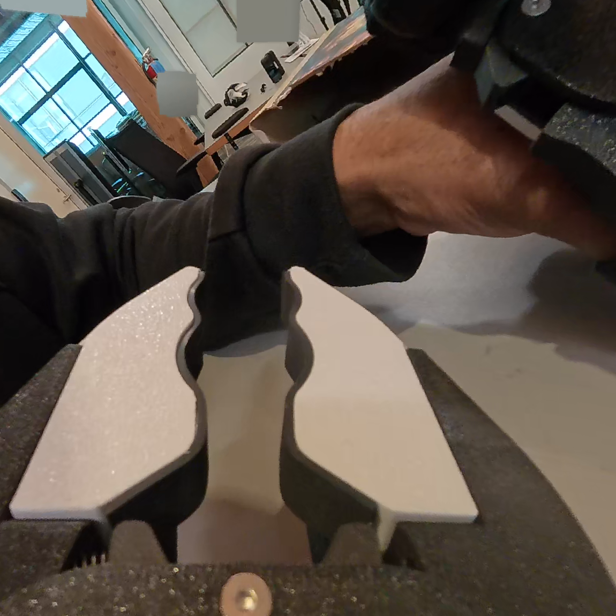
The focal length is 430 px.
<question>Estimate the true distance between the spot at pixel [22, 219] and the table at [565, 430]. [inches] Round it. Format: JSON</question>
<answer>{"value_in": 12}</answer>
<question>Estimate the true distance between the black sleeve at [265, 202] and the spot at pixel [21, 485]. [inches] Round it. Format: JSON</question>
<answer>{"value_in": 6}</answer>
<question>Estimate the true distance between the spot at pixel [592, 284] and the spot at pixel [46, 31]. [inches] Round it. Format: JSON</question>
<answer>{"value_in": 214}</answer>
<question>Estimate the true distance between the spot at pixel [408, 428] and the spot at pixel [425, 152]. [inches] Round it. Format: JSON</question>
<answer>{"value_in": 4}</answer>
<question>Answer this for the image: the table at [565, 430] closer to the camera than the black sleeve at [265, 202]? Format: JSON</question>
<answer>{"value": true}</answer>
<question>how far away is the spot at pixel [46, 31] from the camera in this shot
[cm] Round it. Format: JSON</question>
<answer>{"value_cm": 397}</answer>
